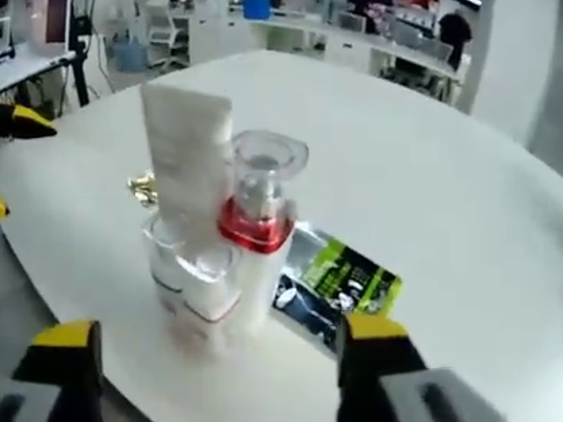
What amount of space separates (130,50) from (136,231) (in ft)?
11.385

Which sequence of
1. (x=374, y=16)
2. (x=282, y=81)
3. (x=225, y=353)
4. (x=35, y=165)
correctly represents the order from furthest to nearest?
(x=374, y=16) > (x=282, y=81) > (x=35, y=165) > (x=225, y=353)

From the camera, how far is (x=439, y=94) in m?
2.661

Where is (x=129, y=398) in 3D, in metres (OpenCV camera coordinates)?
(-0.105, 0.147, 0.158)

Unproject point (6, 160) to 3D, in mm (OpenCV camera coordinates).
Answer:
(-501, -89, 333)

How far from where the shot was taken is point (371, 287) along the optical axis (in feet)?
0.904

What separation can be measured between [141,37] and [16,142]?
10.803 ft

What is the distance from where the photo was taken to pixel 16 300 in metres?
0.181

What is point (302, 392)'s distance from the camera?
192 mm

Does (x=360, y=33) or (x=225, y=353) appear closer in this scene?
(x=225, y=353)

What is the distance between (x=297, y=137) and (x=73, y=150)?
1.297ft

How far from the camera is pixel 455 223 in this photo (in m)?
0.377

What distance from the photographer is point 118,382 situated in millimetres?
165

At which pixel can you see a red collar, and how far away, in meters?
(256, 231), 0.141 meters

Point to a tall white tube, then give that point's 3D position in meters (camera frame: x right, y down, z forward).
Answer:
(190, 158), at (-0.047, -0.027, 0.139)

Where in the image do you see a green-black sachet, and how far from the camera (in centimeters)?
[336, 276], 27.9 centimeters

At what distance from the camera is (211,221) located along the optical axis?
0.154 meters

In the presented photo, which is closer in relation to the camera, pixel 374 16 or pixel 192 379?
pixel 192 379

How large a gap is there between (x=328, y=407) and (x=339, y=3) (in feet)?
17.708

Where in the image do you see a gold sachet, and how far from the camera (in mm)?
[144, 185], 340 mm

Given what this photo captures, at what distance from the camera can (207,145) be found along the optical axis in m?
0.131
